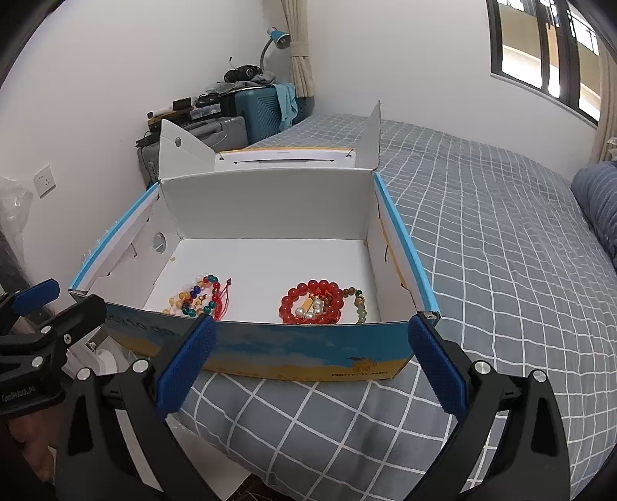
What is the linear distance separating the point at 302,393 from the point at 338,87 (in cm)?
139.2

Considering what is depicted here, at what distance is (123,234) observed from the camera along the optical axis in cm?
23.3

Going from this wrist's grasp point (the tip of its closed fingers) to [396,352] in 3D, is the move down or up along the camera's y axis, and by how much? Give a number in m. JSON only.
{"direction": "down", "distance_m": 0.041}

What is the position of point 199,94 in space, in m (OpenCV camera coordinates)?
(-0.557, -0.751, 0.866)

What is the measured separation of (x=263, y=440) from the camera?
0.538ft

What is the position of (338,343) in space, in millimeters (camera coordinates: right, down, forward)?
(16, 63, 151)

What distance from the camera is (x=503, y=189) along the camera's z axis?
0.613 m

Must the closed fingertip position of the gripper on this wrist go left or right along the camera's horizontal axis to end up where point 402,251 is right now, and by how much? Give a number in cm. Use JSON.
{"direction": "right", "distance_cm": 7.4}

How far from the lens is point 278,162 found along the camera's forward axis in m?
0.529

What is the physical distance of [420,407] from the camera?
0.177 metres

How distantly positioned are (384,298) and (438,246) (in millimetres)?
186

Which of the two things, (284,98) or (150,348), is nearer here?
(150,348)

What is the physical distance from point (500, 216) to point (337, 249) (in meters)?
0.463

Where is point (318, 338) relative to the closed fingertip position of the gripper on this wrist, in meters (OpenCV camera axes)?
(0.001, 0.021, 0.017)

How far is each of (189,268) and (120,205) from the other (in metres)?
0.776

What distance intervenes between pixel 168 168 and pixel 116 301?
0.235m

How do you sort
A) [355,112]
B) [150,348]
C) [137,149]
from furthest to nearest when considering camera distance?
[355,112], [137,149], [150,348]

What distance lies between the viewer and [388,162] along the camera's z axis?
2.410 ft

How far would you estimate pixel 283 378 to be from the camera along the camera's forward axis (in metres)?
0.206

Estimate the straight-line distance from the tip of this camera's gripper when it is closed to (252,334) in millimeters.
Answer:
48

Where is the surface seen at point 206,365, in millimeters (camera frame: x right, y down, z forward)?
(-109, 116, 202)

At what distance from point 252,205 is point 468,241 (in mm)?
387

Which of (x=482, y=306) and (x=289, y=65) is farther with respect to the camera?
(x=289, y=65)

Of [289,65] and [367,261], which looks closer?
[367,261]

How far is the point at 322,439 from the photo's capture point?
0.537ft

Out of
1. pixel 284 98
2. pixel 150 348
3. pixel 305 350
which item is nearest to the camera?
pixel 305 350

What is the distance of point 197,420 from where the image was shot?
0.599 feet
